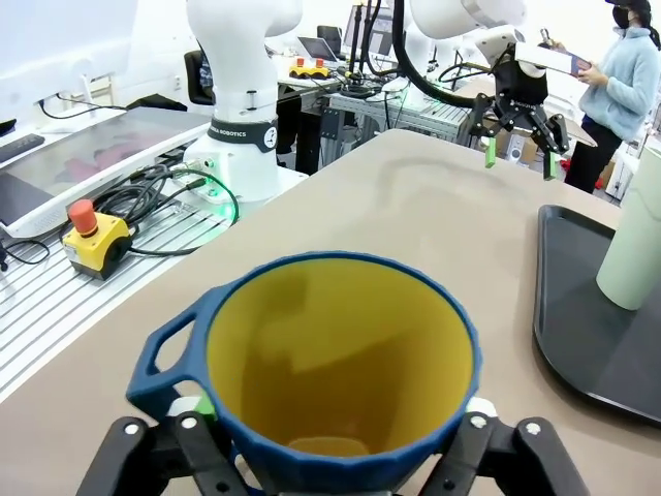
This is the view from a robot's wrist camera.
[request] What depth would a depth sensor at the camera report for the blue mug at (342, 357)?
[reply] 14.8 cm.
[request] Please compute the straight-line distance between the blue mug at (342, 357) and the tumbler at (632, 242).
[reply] 32.5 cm.
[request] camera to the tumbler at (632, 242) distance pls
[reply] 28.3 cm.
